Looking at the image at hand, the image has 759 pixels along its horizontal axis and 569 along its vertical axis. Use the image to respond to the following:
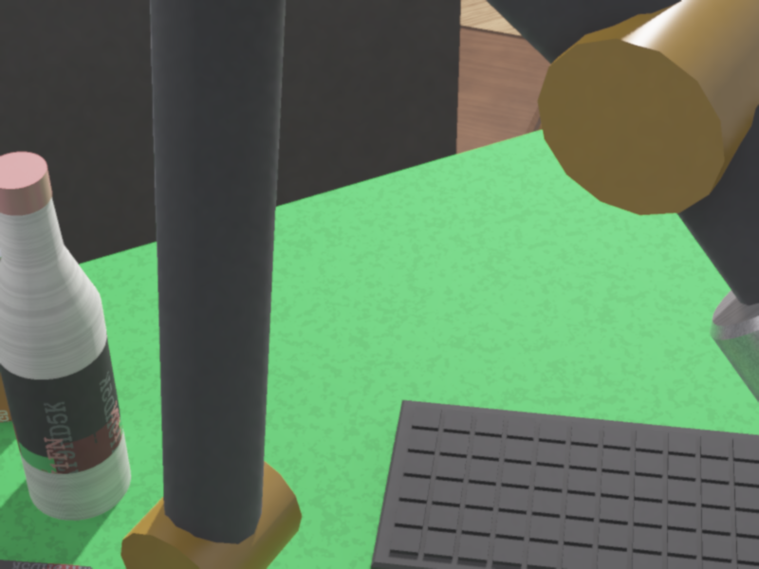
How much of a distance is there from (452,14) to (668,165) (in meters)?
1.066

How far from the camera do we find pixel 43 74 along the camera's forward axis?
4.377 feet

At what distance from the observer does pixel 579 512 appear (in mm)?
869

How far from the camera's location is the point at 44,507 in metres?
0.889

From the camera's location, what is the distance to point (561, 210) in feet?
3.615

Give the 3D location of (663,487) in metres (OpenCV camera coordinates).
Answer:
(0.164, 0.117, 0.886)

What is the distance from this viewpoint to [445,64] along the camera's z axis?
1.525 m

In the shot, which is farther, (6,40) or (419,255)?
(6,40)

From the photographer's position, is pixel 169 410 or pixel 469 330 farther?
pixel 469 330

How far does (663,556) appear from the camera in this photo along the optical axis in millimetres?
849

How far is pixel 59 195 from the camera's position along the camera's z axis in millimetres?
1419

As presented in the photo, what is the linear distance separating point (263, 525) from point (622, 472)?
0.264 metres

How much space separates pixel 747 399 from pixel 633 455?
0.329ft

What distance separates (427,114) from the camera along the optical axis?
1.555m

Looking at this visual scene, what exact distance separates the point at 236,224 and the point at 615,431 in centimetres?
41.6

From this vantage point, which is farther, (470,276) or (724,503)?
(470,276)

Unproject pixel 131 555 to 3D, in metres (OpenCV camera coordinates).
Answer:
(-0.116, 0.126, 0.717)
